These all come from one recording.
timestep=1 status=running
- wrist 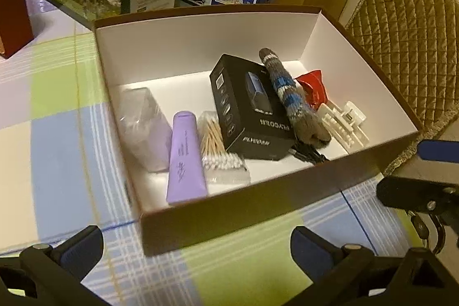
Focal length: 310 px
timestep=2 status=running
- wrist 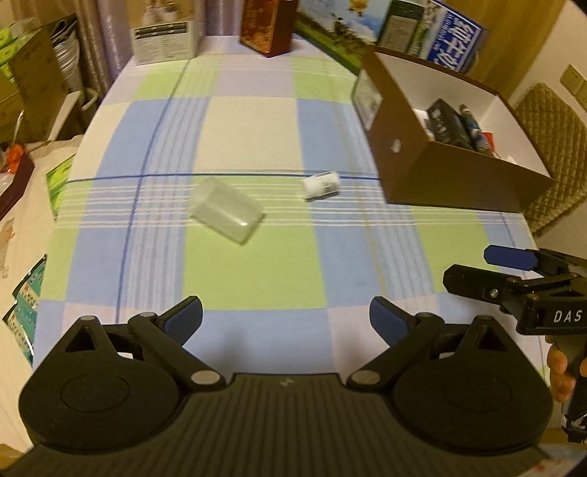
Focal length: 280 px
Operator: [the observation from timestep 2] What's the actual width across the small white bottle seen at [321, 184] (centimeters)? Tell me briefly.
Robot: Probably around 2.9 centimetres.
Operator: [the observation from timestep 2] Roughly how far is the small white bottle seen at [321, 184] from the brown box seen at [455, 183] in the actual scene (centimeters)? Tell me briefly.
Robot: Roughly 18.5 centimetres in a straight line.
